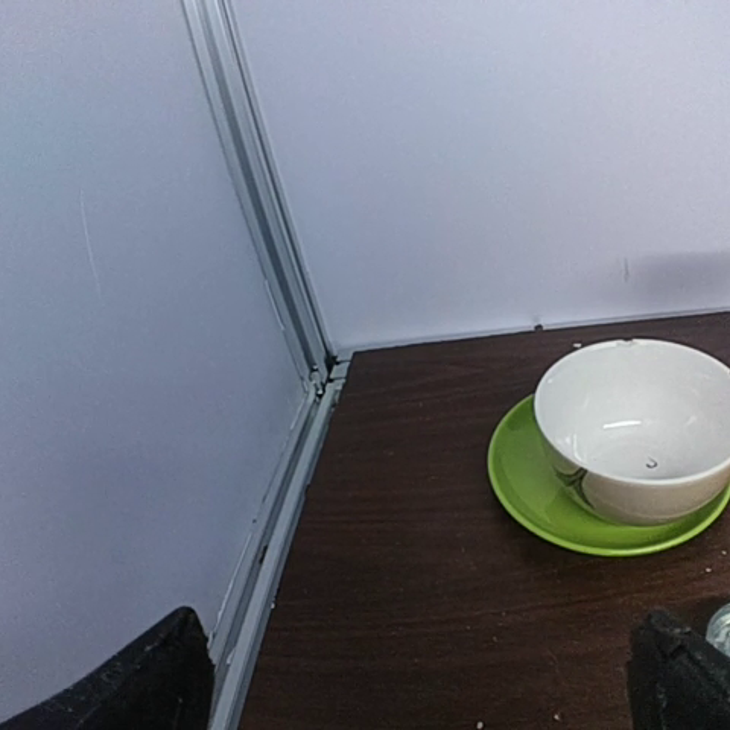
**Question:** Would nudging the camera rightward bring the bowl at pixel (x=647, y=422) closer to the middle of the view?
**Answer:** yes

**Question:** Which side of the frame, left or right, is free of the green saucer at pixel (x=528, y=487)?
**Answer:** left

**Question:** If the green saucer at pixel (x=528, y=487) gets towed away from the middle of the image, which side goes last, left or right?
**Answer:** left

**Question:** To spot the bowl at pixel (x=647, y=422) near the end of an edge-to-edge sweep of the photo, should the sweep begin at the left or right edge?
**Answer:** left

